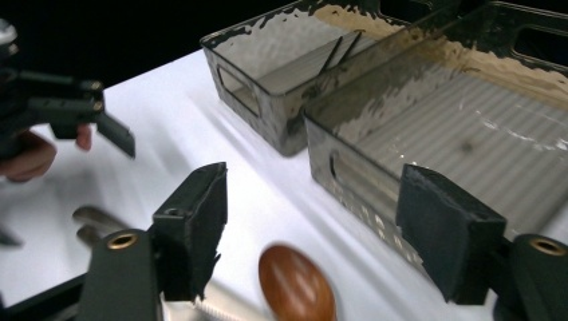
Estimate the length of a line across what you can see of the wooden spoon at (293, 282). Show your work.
Real size ≈ 4.5 cm
Opposite edges: (260, 282), (327, 282)
Size in pixels = 327 − 260 = 67 px
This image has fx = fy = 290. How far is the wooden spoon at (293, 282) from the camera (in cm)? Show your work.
Depth = focal length × real size / size in pixels = 290 × 4.5 / 67 = 19.5 cm
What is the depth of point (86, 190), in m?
0.301
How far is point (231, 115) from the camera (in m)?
0.353
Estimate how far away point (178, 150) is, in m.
0.324
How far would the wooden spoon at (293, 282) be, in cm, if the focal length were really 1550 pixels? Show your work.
Depth = focal length × real size / size in pixels = 1550 × 4.5 / 67 = 104.1 cm
